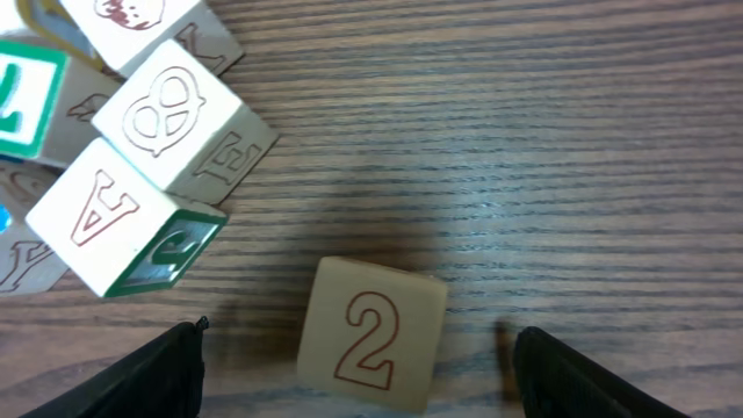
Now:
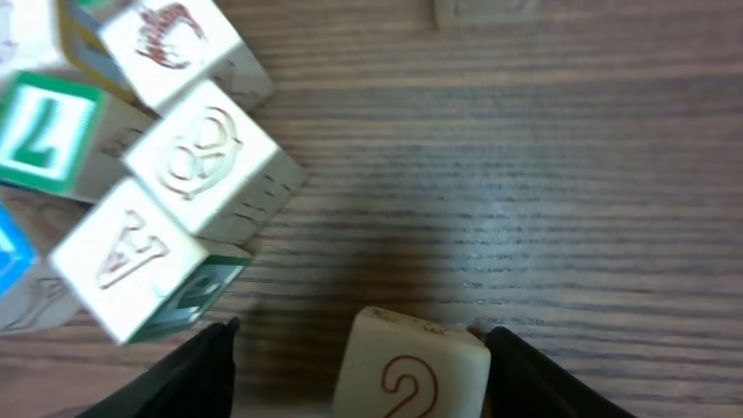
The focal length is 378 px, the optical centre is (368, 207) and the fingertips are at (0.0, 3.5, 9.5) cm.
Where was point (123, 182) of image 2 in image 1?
[92, 143]
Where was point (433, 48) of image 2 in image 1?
[396, 5]
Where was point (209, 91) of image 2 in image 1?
[172, 51]
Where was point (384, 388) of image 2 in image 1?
[349, 322]
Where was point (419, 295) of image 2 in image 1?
[387, 245]
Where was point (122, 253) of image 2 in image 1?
[95, 211]
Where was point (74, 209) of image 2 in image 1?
[49, 177]
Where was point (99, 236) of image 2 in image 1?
[71, 196]
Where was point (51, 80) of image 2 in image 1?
[12, 45]
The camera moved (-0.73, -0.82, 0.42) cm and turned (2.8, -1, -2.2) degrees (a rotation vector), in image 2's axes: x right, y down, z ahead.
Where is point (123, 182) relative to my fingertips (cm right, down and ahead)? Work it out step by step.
Match in image 1: (92, 143)
Lens distortion: small
Without the rotation = (92, 143) rotated by (-2.8, 1, 2.2) degrees = (106, 152)
Parallax in y = 152 - 182 = -30 px
Pixels from centre = 152 - 207 = -55 px
Depth = (focal length * move down - pixels from centre * move ahead) / parallax = (378 * (-0.82) - (-55) * 0.42) / (-30) = (-309.96 - (-23.1)) / (-30) = -286.86 / (-30) = 9.6 cm
Right of the camera = (x - centre x) * depth / focal length = (123 - 368) * 9.6 / 378 = -6.2 cm
Down from the camera = (y - centre y) * depth / focal length = (182 - 207) * 9.6 / 378 = -0.6 cm
From the fingertips = (right, down, depth) - fingertips = (-6.2, -0.6, 9.6) - (0.0, 3.5, 9.5) = (-6.2, -4.1, 0.1) cm
Between the fingers? no
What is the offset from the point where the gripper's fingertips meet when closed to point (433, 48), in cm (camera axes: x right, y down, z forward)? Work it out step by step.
Match in image 1: (396, 5)
Lens distortion: small
Without the rotation = (396, 5) rotated by (-2.8, 1, 2.2) degrees = (409, 29)
Parallax in x = 409 - 433 = -24 px
Pixels from centre = 409 - 368 = 41 px
Depth = (focal length * move right - pixels from centre * move ahead) / parallax = (378 * (-0.73) - 41 * 0.42) / (-24) = (-275.94 - 17.22) / (-24) = -293.16 / (-24) = 12.2 cm
Right of the camera = (x - centre x) * depth / focal length = (433 - 368) * 12.2 / 378 = 2.1 cm
Down from the camera = (y - centre y) * depth / focal length = (48 - 207) * 12.2 / 378 = -5.1 cm
From the fingertips = (right, down, depth) - fingertips = (2.1, -5.1, 12.2) - (0.0, 3.5, 9.5) = (2.1, -8.6, 2.7) cm
Between the fingers? no
